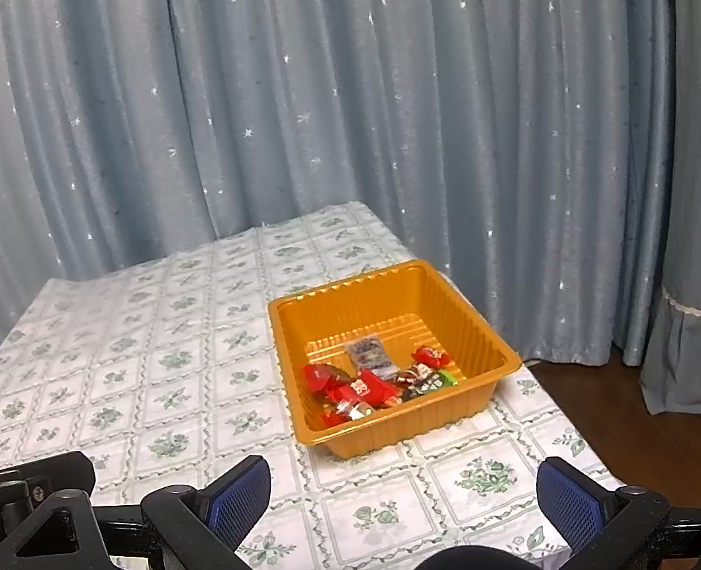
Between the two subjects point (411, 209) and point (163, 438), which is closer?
point (163, 438)

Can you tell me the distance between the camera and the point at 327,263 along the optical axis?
849mm

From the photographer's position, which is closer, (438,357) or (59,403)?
(438,357)

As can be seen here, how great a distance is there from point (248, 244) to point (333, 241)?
7.56 inches

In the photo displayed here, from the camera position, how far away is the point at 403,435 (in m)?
0.455

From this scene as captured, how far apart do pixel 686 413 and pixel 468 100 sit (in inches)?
46.18

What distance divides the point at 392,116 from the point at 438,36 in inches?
8.85

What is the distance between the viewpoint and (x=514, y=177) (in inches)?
49.80

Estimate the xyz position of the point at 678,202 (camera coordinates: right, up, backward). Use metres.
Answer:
(0.876, 0.251, -1.128)

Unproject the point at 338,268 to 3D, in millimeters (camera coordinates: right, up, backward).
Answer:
(-20, 27, -821)

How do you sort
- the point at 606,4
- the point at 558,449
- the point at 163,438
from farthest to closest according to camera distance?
the point at 606,4 > the point at 163,438 > the point at 558,449

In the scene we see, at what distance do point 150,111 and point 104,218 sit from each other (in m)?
0.282

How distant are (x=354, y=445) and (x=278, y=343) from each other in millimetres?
163

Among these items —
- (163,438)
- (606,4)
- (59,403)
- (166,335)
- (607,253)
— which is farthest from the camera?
(607,253)

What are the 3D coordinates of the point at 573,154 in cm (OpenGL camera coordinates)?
(60.9, 38.0, -126.2)

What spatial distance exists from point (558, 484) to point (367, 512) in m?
0.332

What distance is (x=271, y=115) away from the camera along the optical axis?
1.061 metres

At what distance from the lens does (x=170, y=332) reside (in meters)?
0.745

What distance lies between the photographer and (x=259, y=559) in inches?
14.60

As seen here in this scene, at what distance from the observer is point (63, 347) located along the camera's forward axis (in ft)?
2.566

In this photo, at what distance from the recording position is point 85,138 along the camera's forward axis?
0.966 meters

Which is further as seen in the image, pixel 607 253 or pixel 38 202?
pixel 607 253

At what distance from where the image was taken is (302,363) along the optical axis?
567 millimetres
